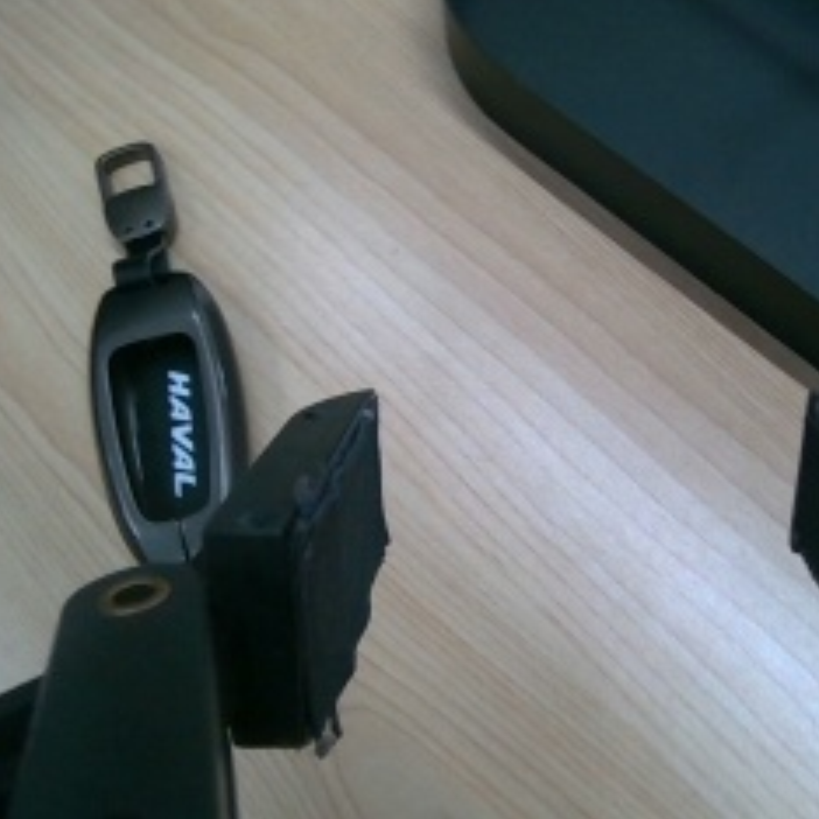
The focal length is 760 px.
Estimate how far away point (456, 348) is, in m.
0.237
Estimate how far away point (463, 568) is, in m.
0.213
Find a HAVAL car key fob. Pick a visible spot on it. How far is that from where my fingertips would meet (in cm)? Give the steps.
Where the fingertips would meet: pixel (583, 446), depth ≈ 11.2 cm
HAVAL car key fob: pixel (166, 393), depth ≈ 21.2 cm
Ahead = object depth - fingertip depth = 21.2 - 11.2 = 10.0 cm
Right of the fingertips ≈ -10.9 cm
Down from the fingertips ≈ -0.9 cm
Total distance = sqrt(ahead^2 + right^2 + down^2) = sqrt(10.0^2 + (-10.9)^2 + (-0.9)^2) = 14.8 cm
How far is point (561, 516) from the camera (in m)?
0.219
